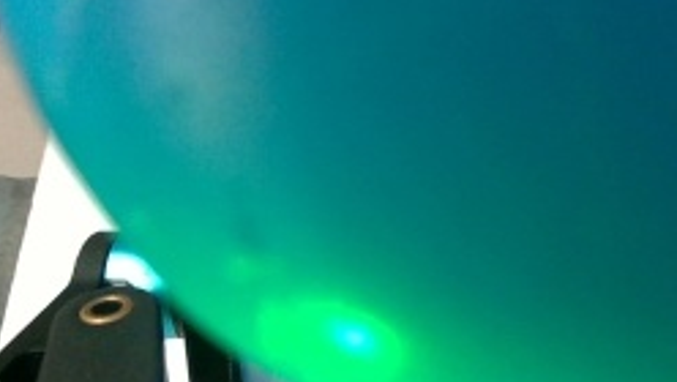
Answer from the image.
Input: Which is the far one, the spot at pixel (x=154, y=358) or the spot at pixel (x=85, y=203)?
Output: The spot at pixel (x=85, y=203).
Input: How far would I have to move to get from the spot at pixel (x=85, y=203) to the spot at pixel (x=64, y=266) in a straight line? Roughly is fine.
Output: 0.04 m.
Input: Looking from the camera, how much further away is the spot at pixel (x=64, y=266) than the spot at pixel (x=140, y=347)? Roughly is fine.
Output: 0.20 m.
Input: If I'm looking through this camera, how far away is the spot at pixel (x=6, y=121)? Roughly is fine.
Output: 1.47 m.
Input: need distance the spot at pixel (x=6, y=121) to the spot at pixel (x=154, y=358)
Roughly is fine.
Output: 1.63 m.
